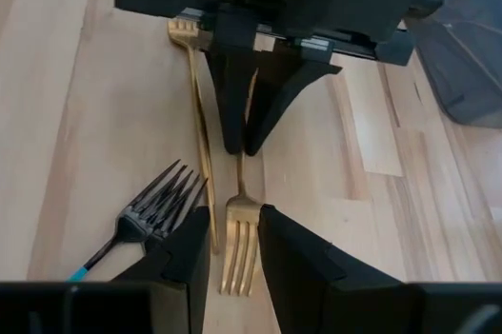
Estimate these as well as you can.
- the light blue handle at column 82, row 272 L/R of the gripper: left
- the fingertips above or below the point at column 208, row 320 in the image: above
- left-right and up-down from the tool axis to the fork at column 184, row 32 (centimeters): left by 3.1, up by 6.8
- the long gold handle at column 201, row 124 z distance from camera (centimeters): 22.1
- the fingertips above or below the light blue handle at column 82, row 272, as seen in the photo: above
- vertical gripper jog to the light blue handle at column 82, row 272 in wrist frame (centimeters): down by 5.2
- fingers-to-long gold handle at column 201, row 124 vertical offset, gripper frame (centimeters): up by 0.5
